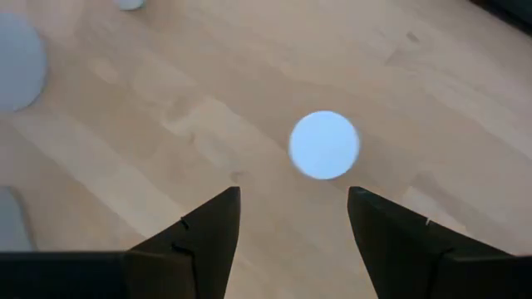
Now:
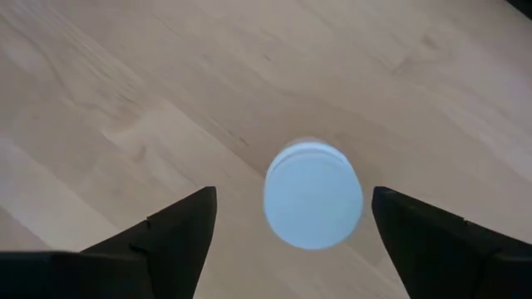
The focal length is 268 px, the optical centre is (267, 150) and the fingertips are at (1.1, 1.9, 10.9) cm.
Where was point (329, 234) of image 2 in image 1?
[336, 166]
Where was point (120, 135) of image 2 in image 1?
[176, 125]
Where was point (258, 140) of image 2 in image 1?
[282, 121]
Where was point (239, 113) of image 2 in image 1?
[266, 101]
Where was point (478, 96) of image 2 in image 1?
[455, 77]
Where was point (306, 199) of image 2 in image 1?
[319, 143]
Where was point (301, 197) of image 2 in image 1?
[316, 141]
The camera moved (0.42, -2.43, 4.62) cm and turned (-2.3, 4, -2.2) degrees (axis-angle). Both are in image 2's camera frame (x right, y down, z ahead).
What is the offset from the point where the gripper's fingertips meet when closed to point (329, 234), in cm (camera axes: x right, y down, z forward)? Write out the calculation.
In image 1: (336, 166)
Lens distortion: small
With the camera's turn undone = (336, 166) rotated by (2.3, -4, 2.2) degrees = (316, 157)
Disparity in y = 157 - 234 = -77 px
Pixels from centre = 157 - 150 = 7 px
Depth = (focal length * move down - pixels from centre * move ahead) / disparity = (268 * (-2.43) - 7 * 4.62) / (-77) = (-651.24 - 32.34) / (-77) = -683.58 / (-77) = 8.9 cm
Right of the camera = (x - centre x) * depth / focal length = (329 - 267) * 8.9 / 268 = 2.1 cm
Down from the camera = (y - centre y) * depth / focal length = (234 - 150) * 8.9 / 268 = 2.8 cm
Offset = (right, down, depth) - fingertips = (2.1, 2.8, 8.9) - (1.1, 1.9, 10.9) = (1.0, 0.9, -2.0) cm
Would the fingertips close on that exact spot? yes
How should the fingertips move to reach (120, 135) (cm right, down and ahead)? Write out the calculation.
In image 1: (176, 125)
Lens distortion: small
With the camera's turn undone = (176, 125) rotated by (2.3, -4, 2.2) degrees = (155, 109)
Disparity in x = 155 - 120 = 35 px
Pixels from centre = 155 - 267 = -112 px
Depth = (focal length * move right - pixels from centre * move ahead) / disparity = (268 * 0.42 - (-112) * 4.62) / 35 = (112.56 - (-517.44)) / 35 = 630 / 35 = 18.0 cm
Right of the camera = (x - centre x) * depth / focal length = (120 - 267) * 18.0 / 268 = -9.9 cm
Down from the camera = (y - centre y) * depth / focal length = (135 - 150) * 18.0 / 268 = -1.0 cm
Offset = (right, down, depth) - fingertips = (-9.9, -1.0, 18.0) - (1.1, 1.9, 10.9) = (-11.0, -2.9, 7.1) cm
Would the fingertips close on that exact spot? no
